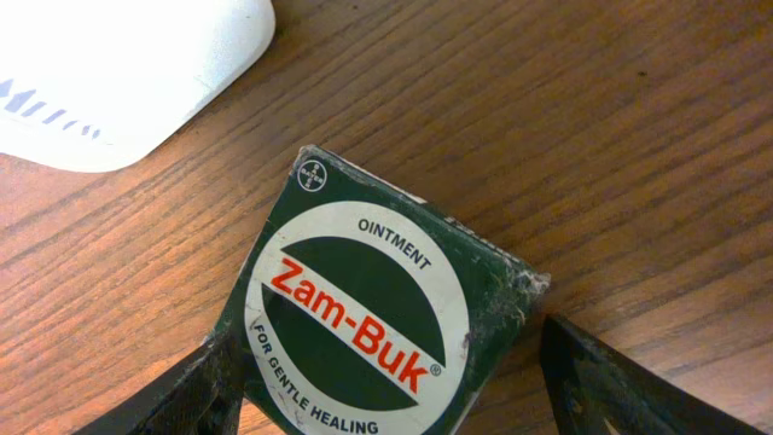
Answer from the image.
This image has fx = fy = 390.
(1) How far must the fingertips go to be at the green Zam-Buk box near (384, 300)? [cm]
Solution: 1.8 cm
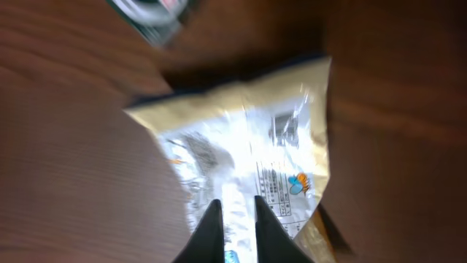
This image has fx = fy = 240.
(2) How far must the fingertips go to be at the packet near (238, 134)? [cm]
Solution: 9.8 cm
